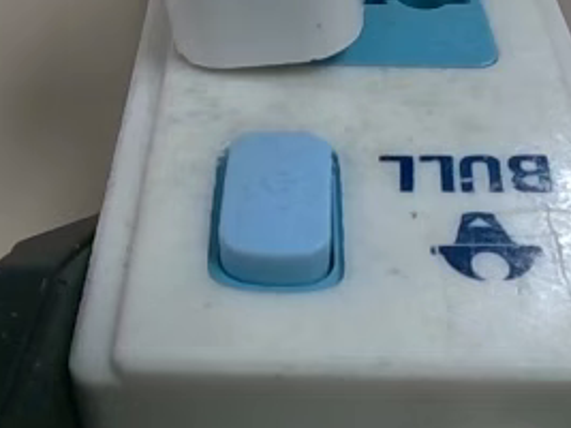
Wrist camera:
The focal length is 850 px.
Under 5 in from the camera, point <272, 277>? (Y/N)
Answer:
Y
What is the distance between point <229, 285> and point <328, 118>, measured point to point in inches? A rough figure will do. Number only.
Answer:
1
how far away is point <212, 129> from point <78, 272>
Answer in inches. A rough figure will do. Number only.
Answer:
1
